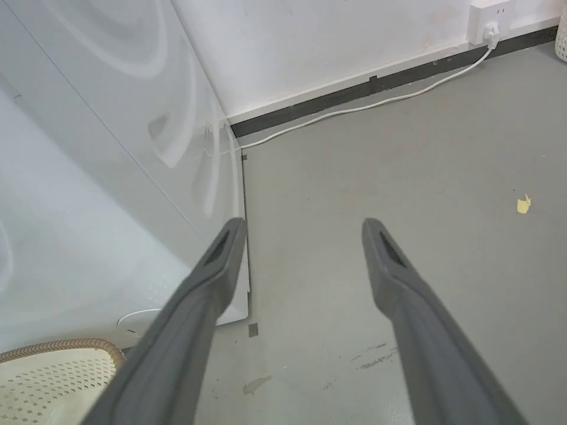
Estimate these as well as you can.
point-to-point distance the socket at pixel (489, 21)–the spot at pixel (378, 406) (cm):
85
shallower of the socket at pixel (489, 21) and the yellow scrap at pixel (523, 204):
yellow scrap
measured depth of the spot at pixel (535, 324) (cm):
37
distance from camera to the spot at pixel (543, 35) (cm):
71
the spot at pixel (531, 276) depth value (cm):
41
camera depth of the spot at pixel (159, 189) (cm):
30
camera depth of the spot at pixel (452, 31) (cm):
67
